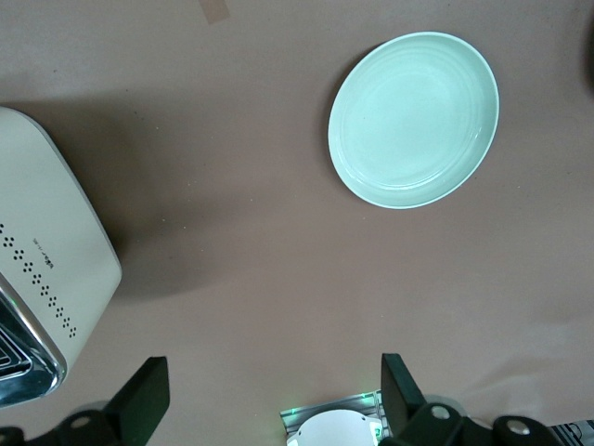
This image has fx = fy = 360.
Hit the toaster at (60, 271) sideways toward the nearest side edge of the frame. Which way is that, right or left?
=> left
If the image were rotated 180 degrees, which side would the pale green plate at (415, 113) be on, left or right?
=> left
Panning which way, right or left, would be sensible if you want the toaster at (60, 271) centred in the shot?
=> left
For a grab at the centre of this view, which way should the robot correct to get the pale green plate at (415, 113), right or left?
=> right
